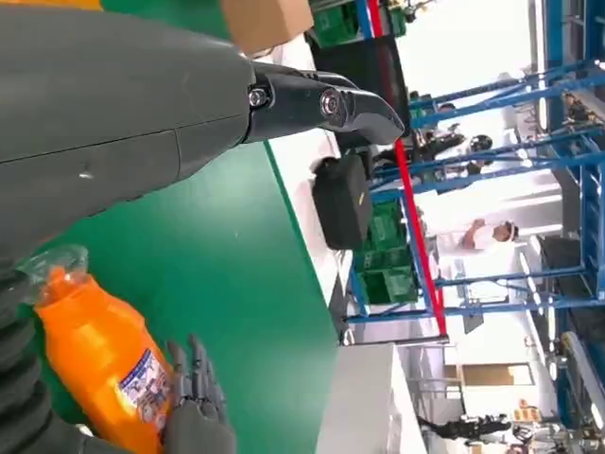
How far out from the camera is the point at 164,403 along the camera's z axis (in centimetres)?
38.1

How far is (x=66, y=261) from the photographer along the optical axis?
13.16 inches

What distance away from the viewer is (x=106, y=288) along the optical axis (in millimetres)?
402

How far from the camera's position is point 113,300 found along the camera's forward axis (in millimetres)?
361
